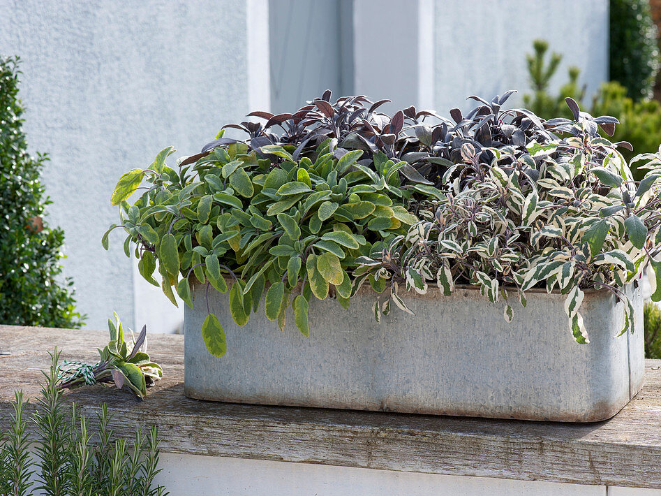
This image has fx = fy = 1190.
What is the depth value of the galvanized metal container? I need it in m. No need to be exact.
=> 1.4
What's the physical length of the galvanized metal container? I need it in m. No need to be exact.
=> 0.5
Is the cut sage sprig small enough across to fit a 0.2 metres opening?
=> yes
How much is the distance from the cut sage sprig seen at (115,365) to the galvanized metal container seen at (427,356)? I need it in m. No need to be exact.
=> 0.4
